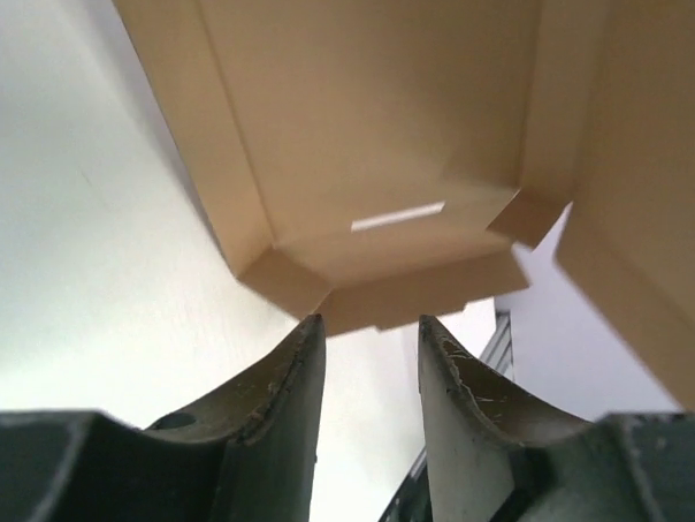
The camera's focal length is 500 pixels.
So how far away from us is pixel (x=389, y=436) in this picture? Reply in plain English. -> The estimated depth of pixel (x=389, y=436) from the camera is 14.8 inches.
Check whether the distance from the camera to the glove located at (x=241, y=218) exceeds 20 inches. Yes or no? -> I can't spot any glove.
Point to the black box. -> I don't see the black box anywhere in the frame.
